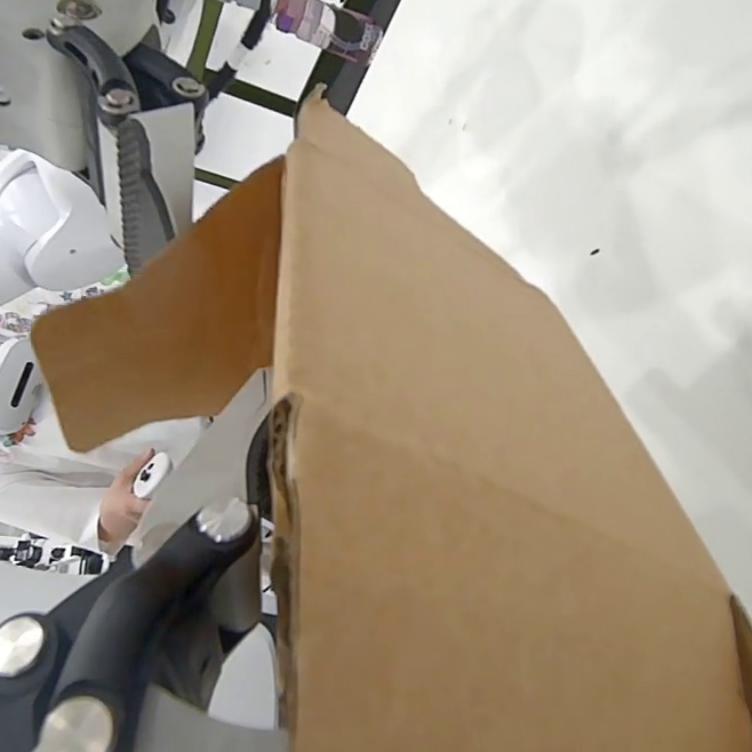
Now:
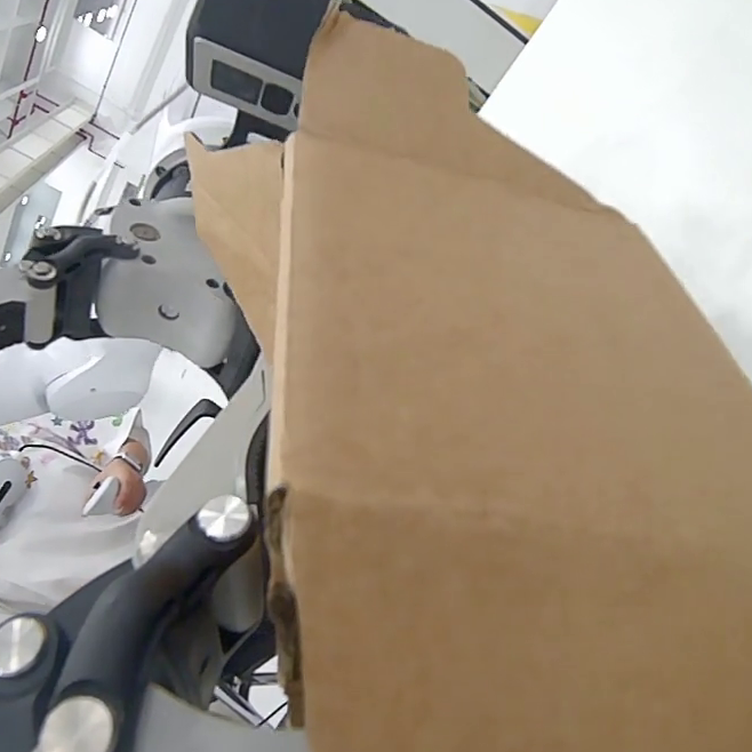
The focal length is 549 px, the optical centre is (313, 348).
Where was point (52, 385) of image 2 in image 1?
[28, 255]
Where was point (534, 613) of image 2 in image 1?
moved
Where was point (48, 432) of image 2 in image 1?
[57, 307]
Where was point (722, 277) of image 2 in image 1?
out of view
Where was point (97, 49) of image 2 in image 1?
out of view
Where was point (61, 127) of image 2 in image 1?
out of view
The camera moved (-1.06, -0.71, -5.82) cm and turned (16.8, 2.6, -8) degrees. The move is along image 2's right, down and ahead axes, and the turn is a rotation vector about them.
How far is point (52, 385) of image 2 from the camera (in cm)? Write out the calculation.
Match in image 1: (28, 255)
Lens distortion: small
With the camera's turn undone = (28, 255) rotated by (-16.8, -2.6, 8) degrees = (5, 375)
Shift in x = 5 - 52 = -47 px
Pixels from centre = 5 - 313 = -308 px
Depth = (focal length * move right - pixels from centre * move ahead) / shift = (549 * (-1.06) - (-308) * (-5.82)) / (-47) = (-581.94 - 1792.56) / (-47) = -2374.5 / (-47) = 50.5 cm
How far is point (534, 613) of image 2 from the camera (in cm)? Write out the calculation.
Match in image 1: it moved, so can't triangulate
Depth by eye ~ 5.4 cm
